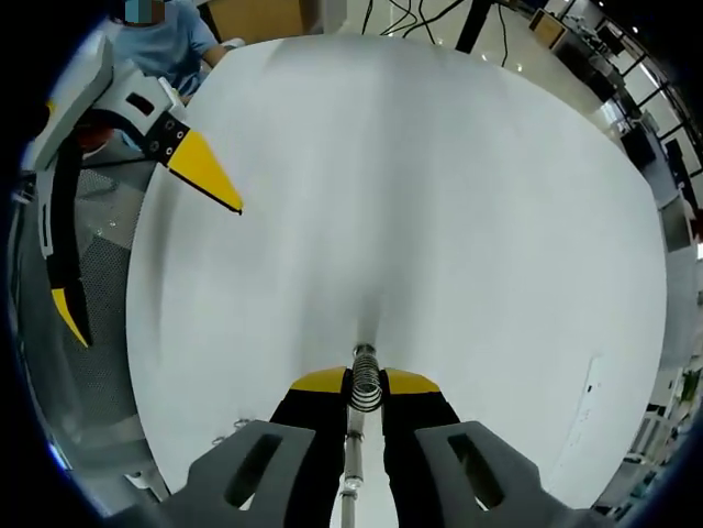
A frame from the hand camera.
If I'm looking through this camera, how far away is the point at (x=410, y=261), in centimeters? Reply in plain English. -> The camera sees the point at (x=410, y=261) at a depth of 17.4 cm.
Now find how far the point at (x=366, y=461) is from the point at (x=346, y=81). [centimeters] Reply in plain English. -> Taking depth into account, the point at (x=346, y=81) and the point at (x=366, y=461) are 38.1 cm apart.
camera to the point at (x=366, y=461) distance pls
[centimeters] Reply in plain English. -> The z-distance from the camera to the point at (x=366, y=461) is 15.1 cm.
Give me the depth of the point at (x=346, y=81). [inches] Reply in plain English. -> The distance between the lens and the point at (x=346, y=81) is 7.8 in.
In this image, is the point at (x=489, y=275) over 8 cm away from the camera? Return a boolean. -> true
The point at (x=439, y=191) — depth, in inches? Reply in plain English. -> Looking through the camera, the point at (x=439, y=191) is about 7.2 in away.
